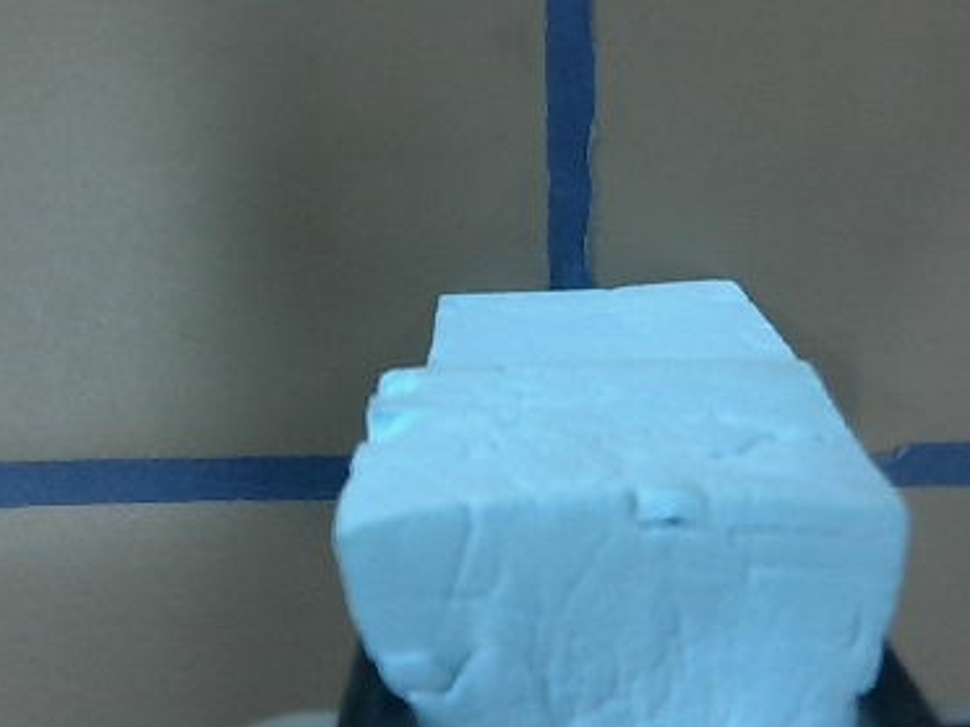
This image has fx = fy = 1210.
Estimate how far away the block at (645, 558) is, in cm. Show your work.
Real size ≈ 6.3 cm
Edge pixels: (340, 558), (900, 558)
Apparent size = 900 - 340 = 560 px
Distance = focal length × real size / apparent size = 1210 × 6.3 / 560 = 13.6 cm
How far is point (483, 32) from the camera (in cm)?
24.0
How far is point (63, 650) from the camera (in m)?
0.264
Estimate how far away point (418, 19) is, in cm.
24.0
